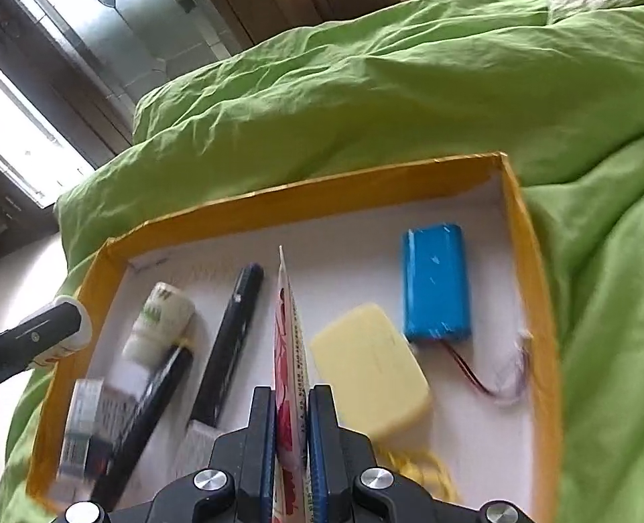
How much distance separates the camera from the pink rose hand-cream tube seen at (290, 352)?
11.4cm
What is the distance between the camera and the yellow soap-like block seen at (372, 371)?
18.9cm
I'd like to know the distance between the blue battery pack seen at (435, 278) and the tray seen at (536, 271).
5.6cm
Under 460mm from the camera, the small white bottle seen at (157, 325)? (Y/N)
Y
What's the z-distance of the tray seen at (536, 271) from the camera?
16.3cm
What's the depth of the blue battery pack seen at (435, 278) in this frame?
20.6cm
